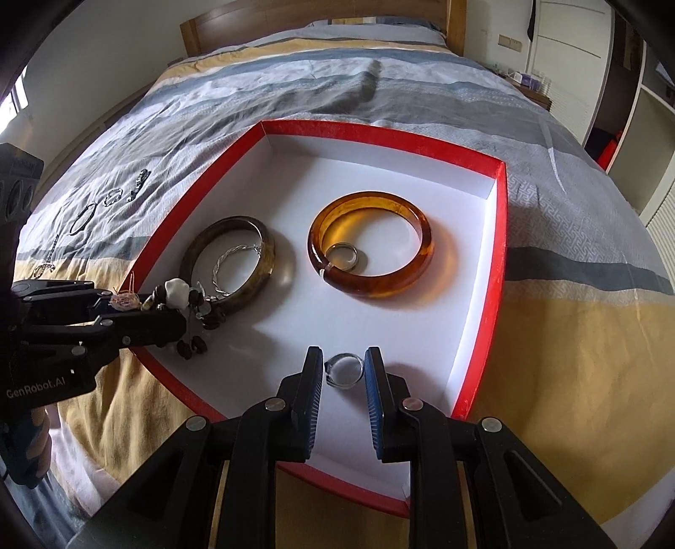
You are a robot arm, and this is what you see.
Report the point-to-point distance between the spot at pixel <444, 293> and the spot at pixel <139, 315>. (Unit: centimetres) 16.6 centimetres
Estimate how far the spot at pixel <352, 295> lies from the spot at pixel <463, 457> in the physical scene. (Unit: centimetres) 10.3 centimetres
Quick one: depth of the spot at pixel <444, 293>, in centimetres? 14.2 centimetres
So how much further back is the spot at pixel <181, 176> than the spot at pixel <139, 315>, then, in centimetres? 13.8 centimetres
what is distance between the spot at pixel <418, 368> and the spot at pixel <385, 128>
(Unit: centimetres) 16.2 centimetres
